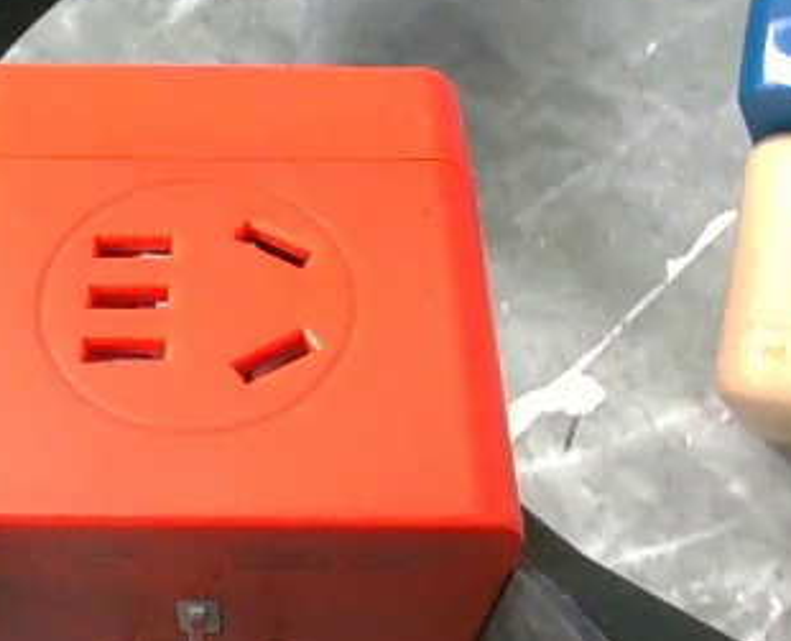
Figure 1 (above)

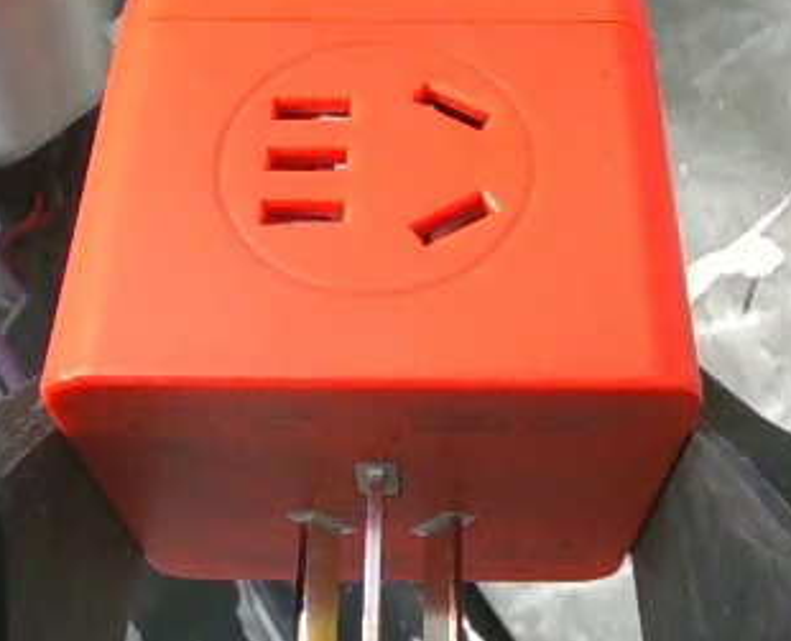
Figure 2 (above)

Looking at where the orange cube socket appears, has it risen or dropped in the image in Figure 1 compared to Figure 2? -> dropped
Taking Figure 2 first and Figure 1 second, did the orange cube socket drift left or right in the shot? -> left
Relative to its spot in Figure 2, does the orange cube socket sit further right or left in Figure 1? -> left
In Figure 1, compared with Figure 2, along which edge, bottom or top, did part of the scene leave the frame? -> bottom
